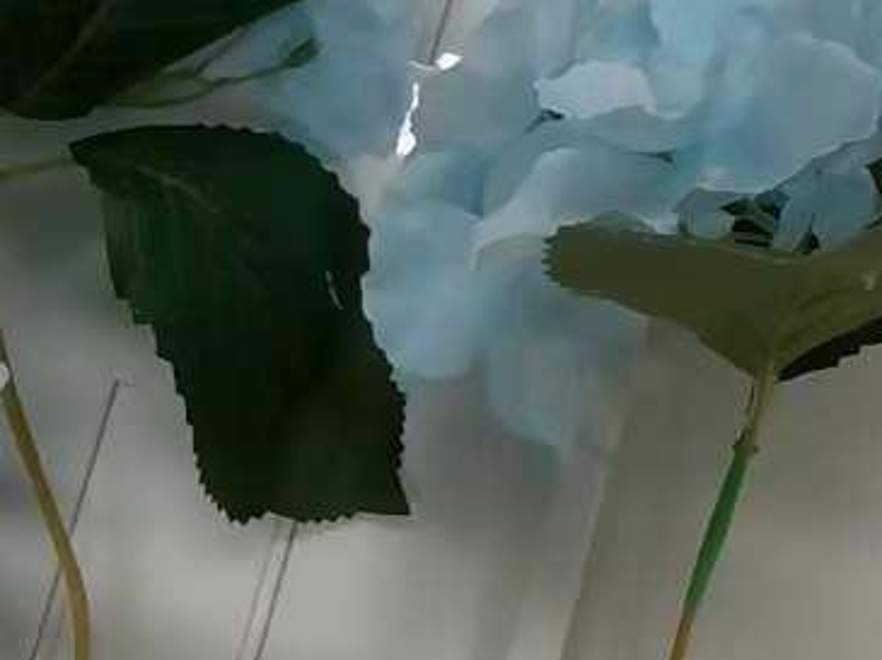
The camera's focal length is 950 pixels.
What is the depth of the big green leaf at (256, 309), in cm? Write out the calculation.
Physical span ≈ 9.5 cm
Edges: (199, 126), (322, 518)
Span in the image = √((322 - 199)² + (518 - 126)²) = 411 px
Depth = focal length · physical span / span in the image = 950 · 9.5 / 411 = 22.0 cm
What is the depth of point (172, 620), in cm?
23.7
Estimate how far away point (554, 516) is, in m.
0.231
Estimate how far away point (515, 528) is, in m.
0.260
